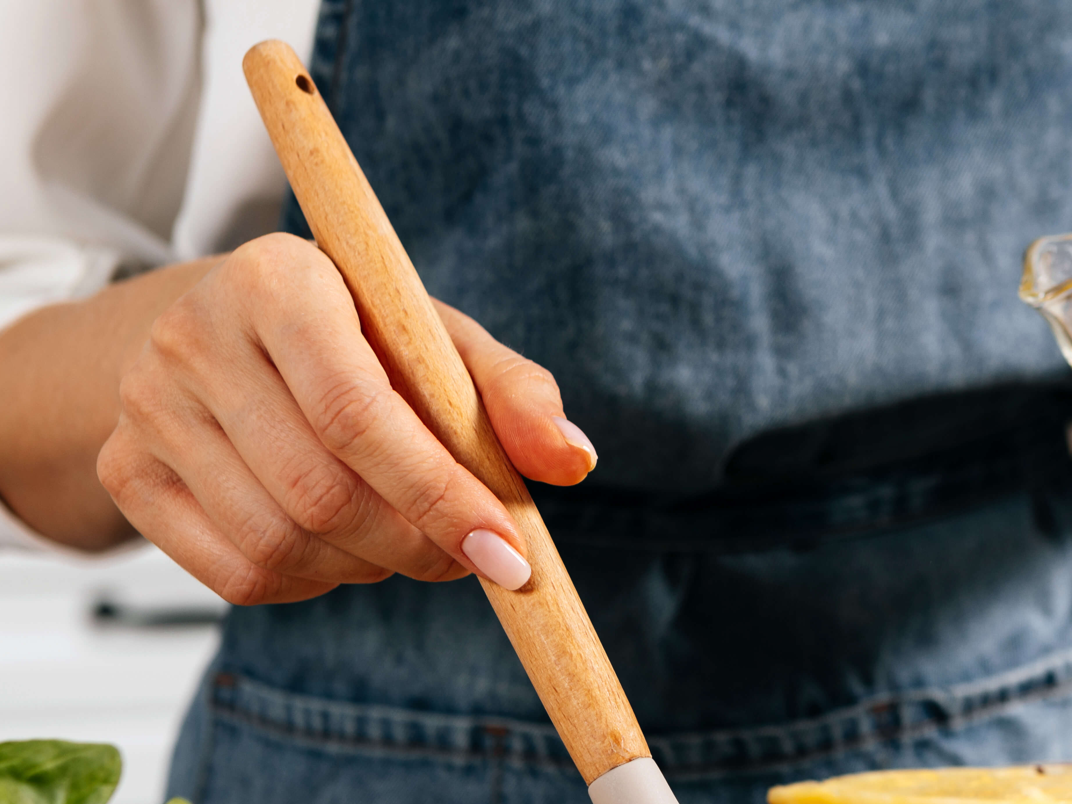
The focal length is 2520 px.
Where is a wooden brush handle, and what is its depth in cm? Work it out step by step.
Location: (445, 409)
Edges: (264, 41), (620, 760)
Size in pixels = √((620 − 264)² + (760 − 41)²) = 802 px
True size ≈ 17.9 cm
Depth = focal length × true size ÷ size in pixels = 2520 × 17.9 ÷ 802 = 56.2 cm
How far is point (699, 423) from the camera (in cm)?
72.2
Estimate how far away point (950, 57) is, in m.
0.756
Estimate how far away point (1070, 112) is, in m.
0.792
